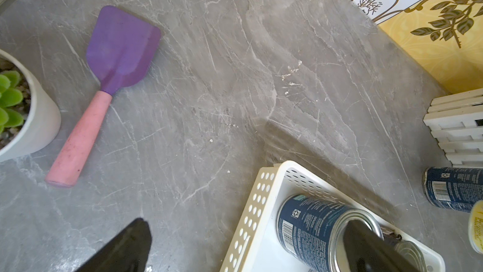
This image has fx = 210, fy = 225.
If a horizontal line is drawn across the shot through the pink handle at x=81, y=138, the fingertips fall below it.
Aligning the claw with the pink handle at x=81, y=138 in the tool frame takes 17 cm left and 3 cm down.
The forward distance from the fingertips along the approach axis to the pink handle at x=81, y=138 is 12 cm.
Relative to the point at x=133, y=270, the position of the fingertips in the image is higher.
